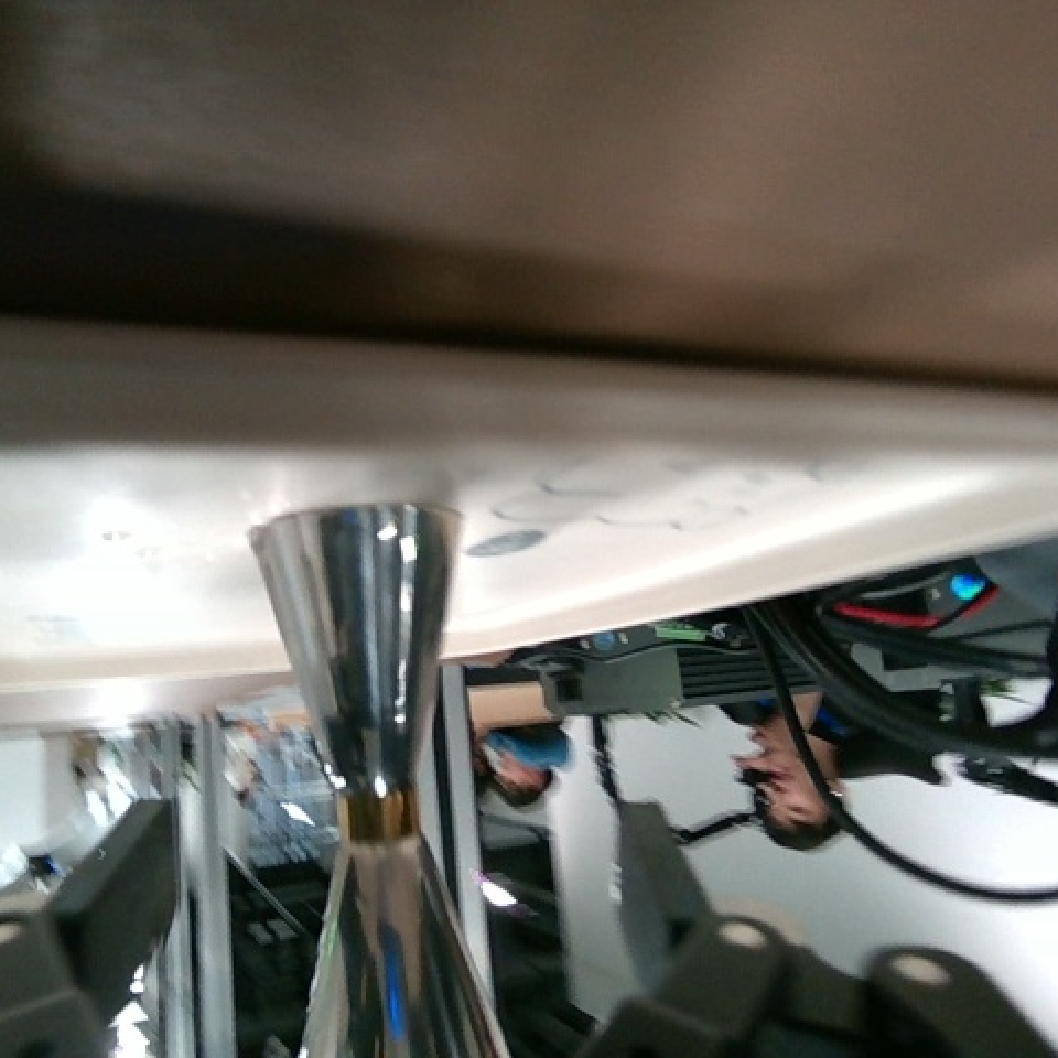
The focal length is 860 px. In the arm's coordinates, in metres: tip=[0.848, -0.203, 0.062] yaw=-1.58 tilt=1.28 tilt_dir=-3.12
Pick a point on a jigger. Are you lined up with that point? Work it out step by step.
Jigger: pixel (366, 662)
Spot straight below the gripper: (367, 544)
Error right in the picture: about 0.001 m
Error up in the picture: about 0.029 m, after correcting for the viewing angle (in raw pixels, the point is below the landing spot)
Picture right, in the arm's axes = (cos(yaw), sin(yaw)) = (cos(-1.58), sin(-1.58)) = (-0.009, -1.000)
Picture up, in the arm's axes = (-sin(yaw), cos(yaw)) = (1.000, -0.009)
Move = error right * picture right + error up * picture up = 0.001 * (-0.009, -1.000) + 0.029 * (1.000, -0.009) = (0.029, -0.001) m
Target = tip + move = (0.848, -0.203) + (0.029, -0.001) = (0.877, -0.204) m
Length of the move = sqrt(0.029^2 + (-0.001)^2) = 0.029 m
Lined up (within 0.02 m)? 0.029 >= 0.02, so no
